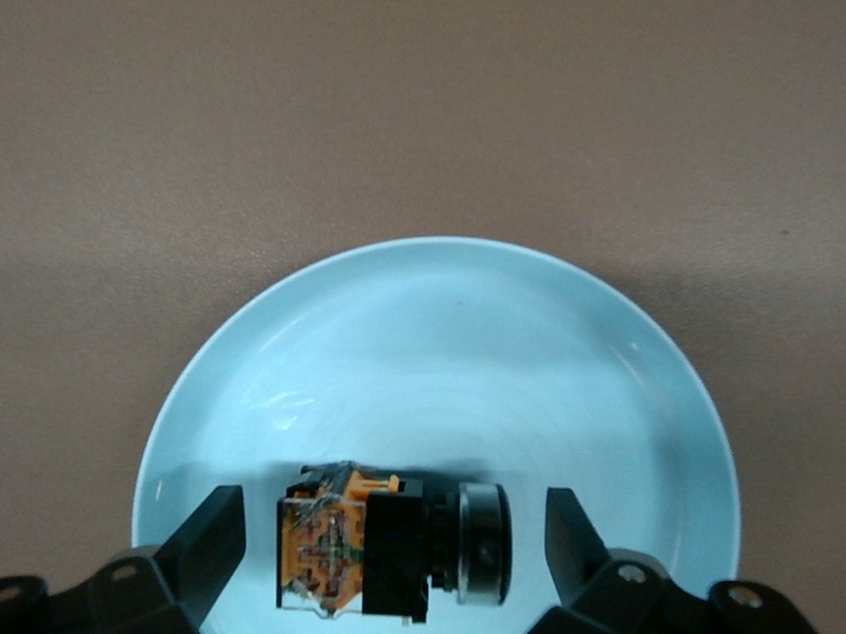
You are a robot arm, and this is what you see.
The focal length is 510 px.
<question>To center the gripper's aim on the light blue plate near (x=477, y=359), which vertical direction in the camera picture?</question>
<answer>Up</answer>
<question>The light blue plate, left or right of the fingertips, and how much? (Unit: cm)</question>
<answer>Right by 2.7 centimetres</answer>
<question>Along the approach direction, how far is the light blue plate past the fingertips? (Unit: cm)</question>
<answer>0.5 centimetres</answer>
